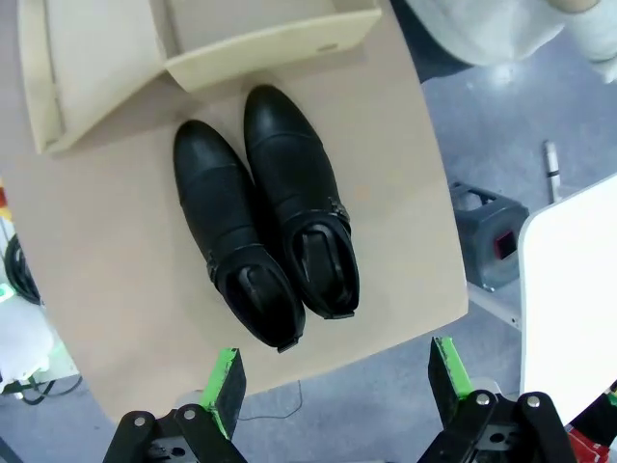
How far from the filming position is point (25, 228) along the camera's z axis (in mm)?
380

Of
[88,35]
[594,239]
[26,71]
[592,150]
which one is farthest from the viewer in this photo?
[592,150]

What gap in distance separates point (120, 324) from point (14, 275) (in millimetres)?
270

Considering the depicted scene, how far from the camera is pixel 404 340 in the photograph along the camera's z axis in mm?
480

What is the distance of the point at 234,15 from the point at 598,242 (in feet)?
2.321

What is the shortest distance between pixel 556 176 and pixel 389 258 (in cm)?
151.8

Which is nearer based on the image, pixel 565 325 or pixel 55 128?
pixel 55 128

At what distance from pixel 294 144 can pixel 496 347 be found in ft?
5.600

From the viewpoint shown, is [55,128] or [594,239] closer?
[55,128]

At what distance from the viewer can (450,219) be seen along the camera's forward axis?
1.493 feet

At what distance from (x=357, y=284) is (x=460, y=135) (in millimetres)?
1232

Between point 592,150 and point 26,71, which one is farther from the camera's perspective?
point 592,150

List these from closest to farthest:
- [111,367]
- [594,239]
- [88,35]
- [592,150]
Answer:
[88,35] → [111,367] → [594,239] → [592,150]

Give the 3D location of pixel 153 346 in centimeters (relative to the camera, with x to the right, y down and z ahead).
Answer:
(-21.1, 14.6, 43.4)

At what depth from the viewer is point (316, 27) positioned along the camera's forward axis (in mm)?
281

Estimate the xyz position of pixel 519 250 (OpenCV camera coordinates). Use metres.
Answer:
(0.331, 0.016, 0.478)

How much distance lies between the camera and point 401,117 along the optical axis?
0.419 meters

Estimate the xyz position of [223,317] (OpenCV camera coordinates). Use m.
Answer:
(-0.109, 0.100, 0.438)

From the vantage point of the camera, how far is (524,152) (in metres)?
1.387

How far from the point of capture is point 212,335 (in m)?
0.440

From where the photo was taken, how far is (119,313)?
0.420 metres

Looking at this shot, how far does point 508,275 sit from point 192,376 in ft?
3.301

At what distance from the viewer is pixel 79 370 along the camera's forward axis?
16.88 inches
